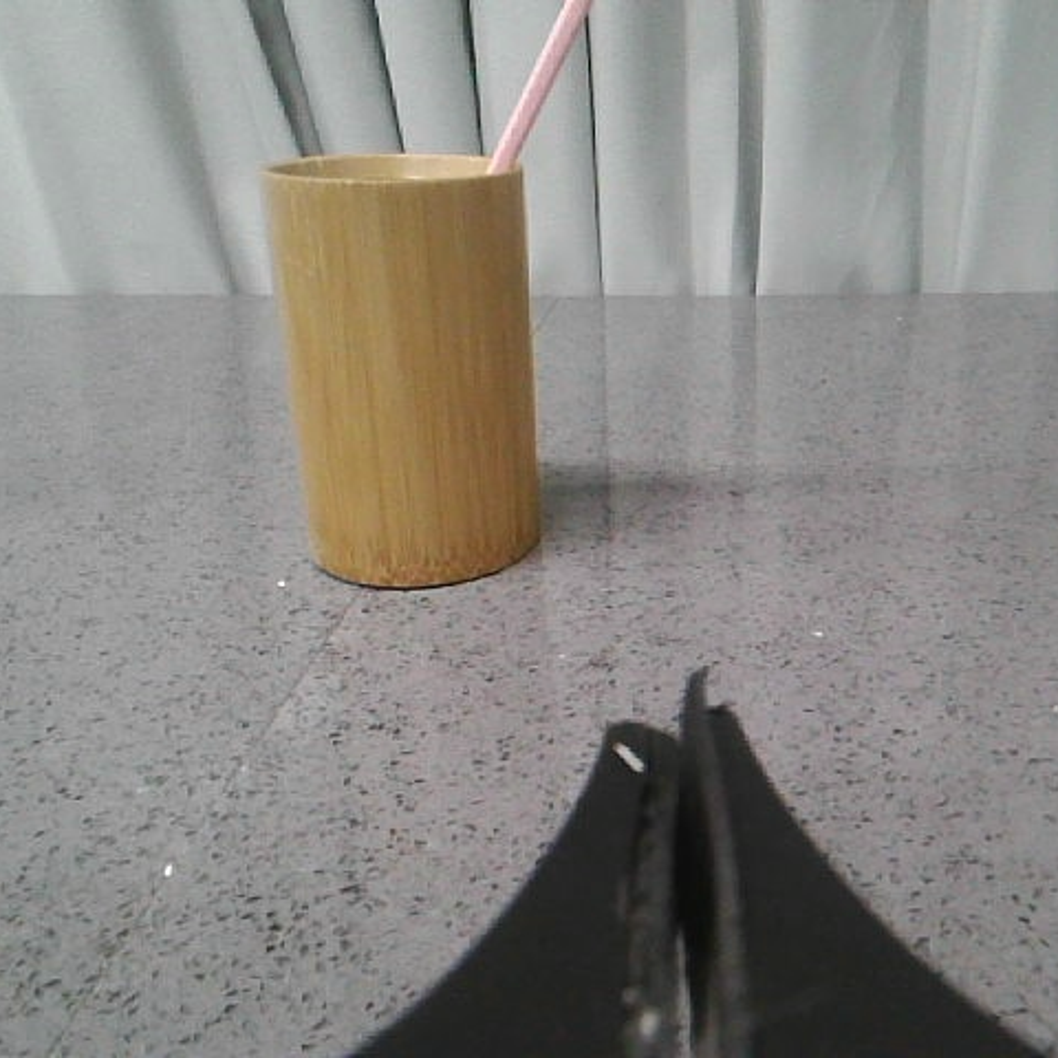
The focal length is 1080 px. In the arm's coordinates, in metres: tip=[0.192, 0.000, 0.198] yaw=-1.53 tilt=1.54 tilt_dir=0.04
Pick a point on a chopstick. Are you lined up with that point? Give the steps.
Chopstick: at (541, 84)
Going straight down, the gripper lands: below the picture
Gap right in the picture ~ -0.036 m
Gap up in the picture ~ 0.267 m
Picture right, in the arm's axes = (cos(yaw), sin(yaw)) = (cos(-1.53), sin(-1.53)) = (0.041, -0.999)
Picture up, in the arm's axes = (-sin(yaw), cos(yaw)) = (0.999, 0.041)
Move = gap right * picture right + gap up * picture up = -0.036 * (0.041, -0.999) + 0.267 * (0.999, 0.041) = (0.265, 0.047) m
New position = tip + move = (0.192, 0.000) + (0.265, 0.047) = (0.457, 0.047) m
Length of the move = sqrt(0.265**2 + 0.047**2) = 0.269 m
Lined up (within 0.02 m)? 0.269 >= 0.02, so no
